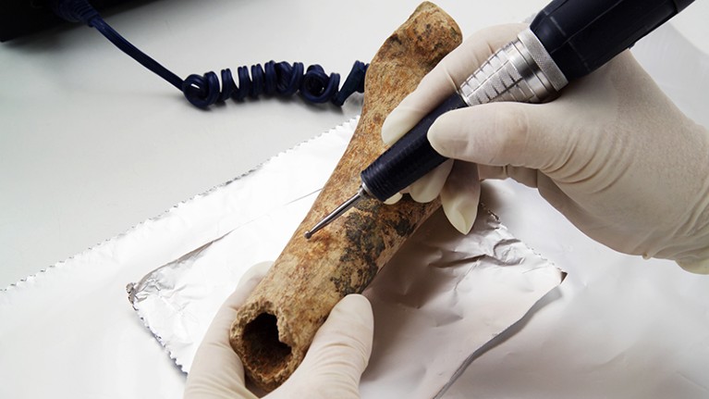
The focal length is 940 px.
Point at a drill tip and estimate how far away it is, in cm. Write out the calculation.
Position in the image: (336, 212)
Edges: (305, 237), (365, 190)
Size in pixels = sqrt((365 - 305)^2 + (237 - 190)^2) = 76 px
Actual size: about 2.8 cm
Distance = focal length * actual size / size in pixels = 940 * 2.8 / 76 = 34.6 cm
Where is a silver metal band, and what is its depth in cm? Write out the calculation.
Position in the image: (515, 74)
Edges: (458, 92), (555, 63)
Size in pixels = sqrt((555 - 458)^2 + (92 - 63)^2) = 101 px
Actual size: about 3.4 cm
Distance = focal length * actual size / size in pixels = 940 * 3.4 / 101 = 31.6 cm
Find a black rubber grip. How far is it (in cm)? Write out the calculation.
Position in the image: (407, 156)
Edges: (372, 194), (460, 98)
Size in pixels = sqrt((460 - 372)^2 + (194 - 98)^2) = 130 px
Actual size: about 4.7 cm
Distance = focal length * actual size / size in pixels = 940 * 4.7 / 130 = 34.0 cm
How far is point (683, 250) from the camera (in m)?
0.370
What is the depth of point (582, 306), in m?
0.400
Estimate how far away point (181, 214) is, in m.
0.432
